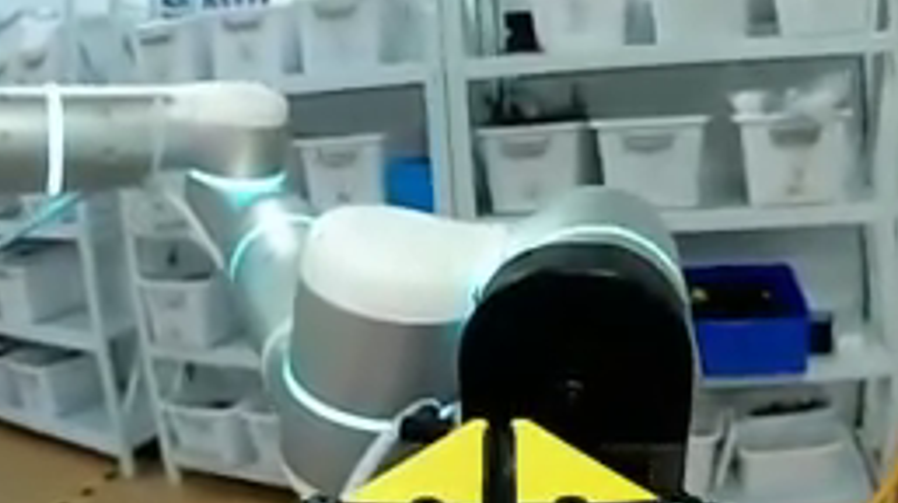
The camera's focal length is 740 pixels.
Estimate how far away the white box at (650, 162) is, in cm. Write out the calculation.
Physical size ≈ 24.6 cm
Endpoints: (602, 162), (700, 162)
Apparent size = 700 − 602 = 98 px
Distance = focal length × physical size / apparent size = 740 × 24.6 / 98 = 185.8 cm
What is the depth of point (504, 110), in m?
2.279
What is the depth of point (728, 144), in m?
1.937
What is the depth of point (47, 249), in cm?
267.8
